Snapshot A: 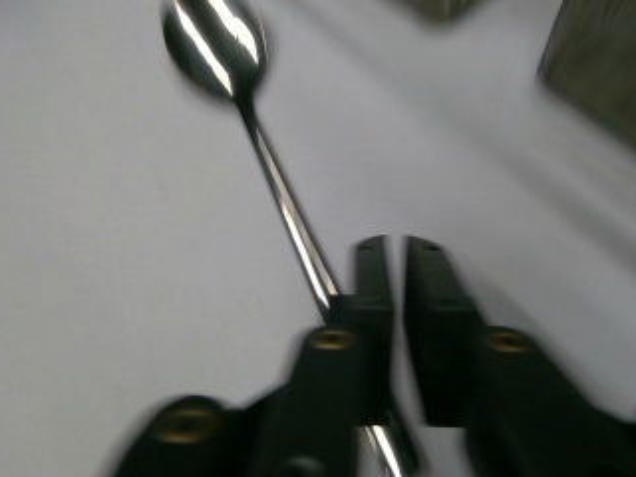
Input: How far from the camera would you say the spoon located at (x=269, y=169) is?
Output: I'd say 147 millimetres.
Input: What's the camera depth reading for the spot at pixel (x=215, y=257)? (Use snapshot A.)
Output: It's roughly 138 millimetres from the lens.
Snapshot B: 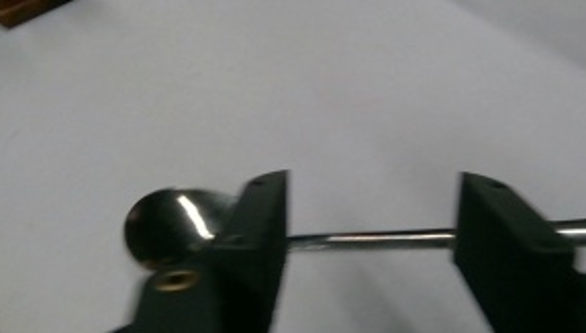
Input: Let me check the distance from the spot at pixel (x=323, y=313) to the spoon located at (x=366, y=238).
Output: roughly 29 millimetres
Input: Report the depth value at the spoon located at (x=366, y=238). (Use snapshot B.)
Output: The depth is 151 millimetres.
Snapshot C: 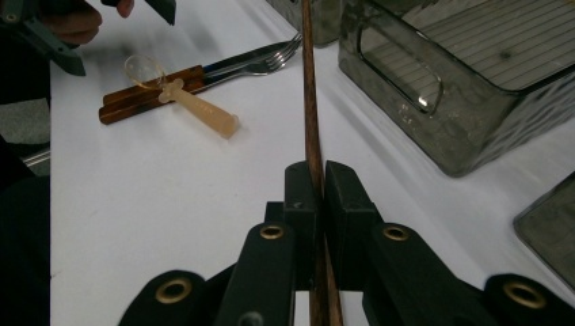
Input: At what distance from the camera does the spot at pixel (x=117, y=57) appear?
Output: It's about 333 millimetres away.
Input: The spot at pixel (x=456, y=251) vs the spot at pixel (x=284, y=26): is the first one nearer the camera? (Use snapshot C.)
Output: Yes
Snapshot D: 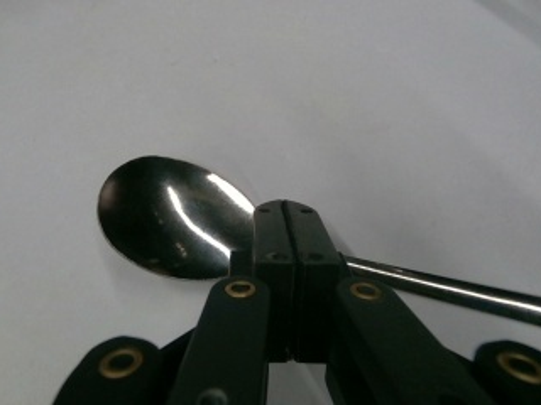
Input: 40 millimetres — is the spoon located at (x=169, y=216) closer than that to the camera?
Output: No
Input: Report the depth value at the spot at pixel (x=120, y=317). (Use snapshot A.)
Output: Its depth is about 137 millimetres.
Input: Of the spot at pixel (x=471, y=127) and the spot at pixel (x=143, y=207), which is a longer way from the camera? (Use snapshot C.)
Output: I think the spot at pixel (x=143, y=207).
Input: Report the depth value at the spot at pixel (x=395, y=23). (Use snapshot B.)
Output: Close to 211 millimetres.
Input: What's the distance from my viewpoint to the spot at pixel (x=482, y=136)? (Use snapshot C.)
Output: It's about 165 millimetres away.
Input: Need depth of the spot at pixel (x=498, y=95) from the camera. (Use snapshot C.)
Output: It's 138 millimetres away.
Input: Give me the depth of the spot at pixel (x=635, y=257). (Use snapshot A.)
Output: Roughly 111 millimetres.
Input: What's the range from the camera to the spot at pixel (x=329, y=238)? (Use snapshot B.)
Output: Around 154 millimetres.
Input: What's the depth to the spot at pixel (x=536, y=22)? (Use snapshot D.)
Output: The spot at pixel (x=536, y=22) sits about 148 millimetres away.
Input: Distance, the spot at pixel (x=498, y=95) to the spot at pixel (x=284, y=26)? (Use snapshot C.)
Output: Roughly 247 millimetres.
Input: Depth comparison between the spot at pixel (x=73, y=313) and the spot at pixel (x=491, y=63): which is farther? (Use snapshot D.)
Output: That's the spot at pixel (x=491, y=63).
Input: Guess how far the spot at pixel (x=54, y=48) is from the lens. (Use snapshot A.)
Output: 194 millimetres or so.
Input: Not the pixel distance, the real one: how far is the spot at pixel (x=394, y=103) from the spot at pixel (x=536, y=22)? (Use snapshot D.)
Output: It comes to 68 millimetres.
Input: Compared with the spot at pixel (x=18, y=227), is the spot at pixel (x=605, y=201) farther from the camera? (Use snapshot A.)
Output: No
